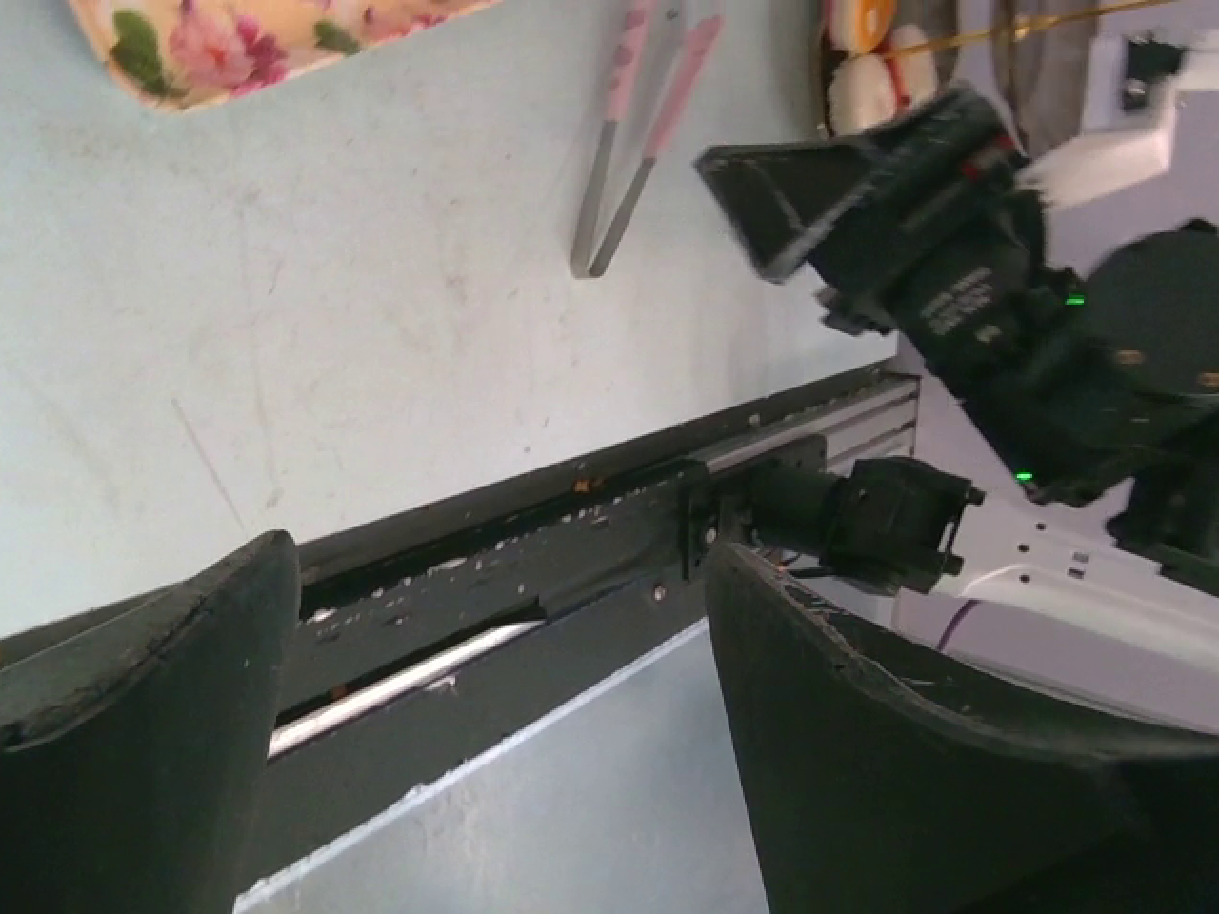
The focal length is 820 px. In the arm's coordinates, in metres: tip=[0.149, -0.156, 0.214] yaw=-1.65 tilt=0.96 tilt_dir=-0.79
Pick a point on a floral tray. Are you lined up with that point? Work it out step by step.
Floral tray: pixel (193, 52)
Going straight down, the gripper lands at: (111, 416)
Gap right in the picture ≈ 0.040 m
Gap up in the picture ≈ 0.131 m
Picture right, in the arm's axes = (cos(yaw), sin(yaw)) = (cos(-1.65), sin(-1.65)) = (-0.079, -0.997)
Picture up, in the arm's axes = (-sin(yaw), cos(yaw)) = (0.997, -0.079)
Move = gap right * picture right + gap up * picture up = 0.040 * (-0.079, -0.997) + 0.131 * (0.997, -0.079) = (0.127, -0.050) m
Target = tip + move = (0.149, -0.156) + (0.127, -0.050) = (0.276, -0.206) m
Distance to move = sqrt(0.127^2 + (-0.050)^2) = 0.136 m
Lined up (within 0.02 m)? 0.136 >= 0.02, so no
